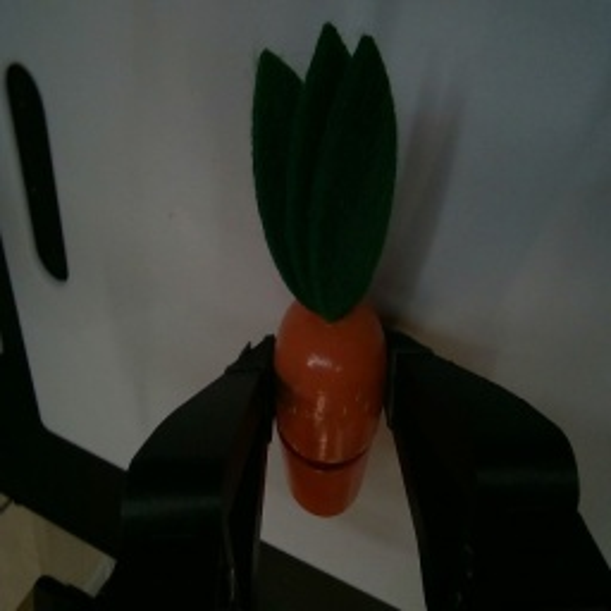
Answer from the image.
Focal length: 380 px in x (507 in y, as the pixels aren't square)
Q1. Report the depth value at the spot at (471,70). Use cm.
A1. 11.4 cm

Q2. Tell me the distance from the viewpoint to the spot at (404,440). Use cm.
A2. 11.7 cm

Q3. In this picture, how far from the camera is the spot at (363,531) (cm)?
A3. 19.7 cm

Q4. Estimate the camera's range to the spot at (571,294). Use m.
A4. 0.126 m

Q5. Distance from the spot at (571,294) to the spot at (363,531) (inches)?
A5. 5.2 in

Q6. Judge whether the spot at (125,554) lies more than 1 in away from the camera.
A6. Yes

